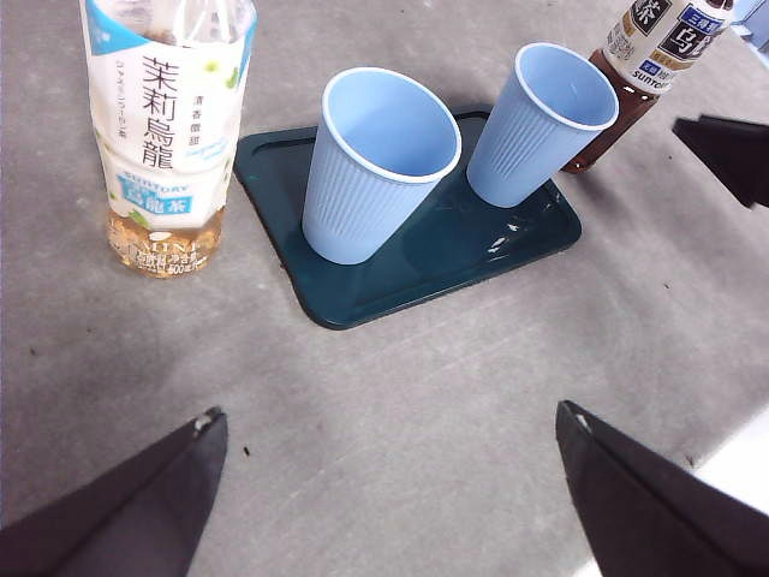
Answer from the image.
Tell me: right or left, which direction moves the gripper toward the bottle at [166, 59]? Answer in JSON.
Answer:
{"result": "left"}
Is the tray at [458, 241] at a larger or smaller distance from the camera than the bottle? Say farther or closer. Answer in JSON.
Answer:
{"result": "farther"}
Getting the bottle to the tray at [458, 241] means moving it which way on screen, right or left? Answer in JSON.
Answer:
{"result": "right"}
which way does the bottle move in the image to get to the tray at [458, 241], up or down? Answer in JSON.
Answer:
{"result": "down"}
